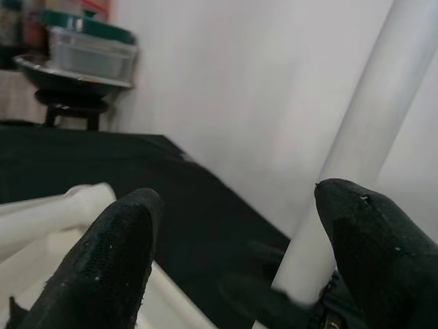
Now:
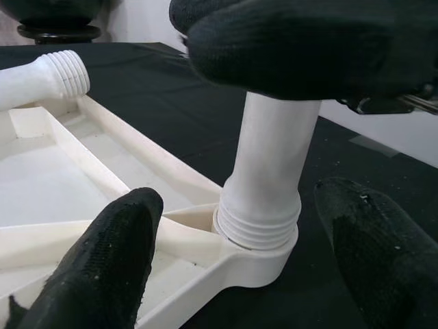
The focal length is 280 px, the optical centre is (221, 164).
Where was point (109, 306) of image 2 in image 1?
on the gripper
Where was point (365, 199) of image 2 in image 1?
on the gripper
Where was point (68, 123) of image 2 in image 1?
hidden
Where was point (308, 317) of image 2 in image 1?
out of view
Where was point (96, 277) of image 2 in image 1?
on the gripper
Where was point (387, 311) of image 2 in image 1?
on the gripper
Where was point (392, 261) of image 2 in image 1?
on the gripper
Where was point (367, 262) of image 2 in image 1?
on the gripper
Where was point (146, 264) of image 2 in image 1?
on the gripper
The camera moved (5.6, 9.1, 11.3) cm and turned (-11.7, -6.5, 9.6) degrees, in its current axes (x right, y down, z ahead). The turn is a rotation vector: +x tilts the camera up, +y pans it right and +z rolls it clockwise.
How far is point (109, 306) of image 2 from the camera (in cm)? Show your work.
Match in image 1: it moves with the camera, so can't triangulate
Estimated depth ~ 5.8 cm
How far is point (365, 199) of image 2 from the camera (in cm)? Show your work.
Match in image 1: it moves with the camera, so can't triangulate
Estimated depth ~ 7.7 cm
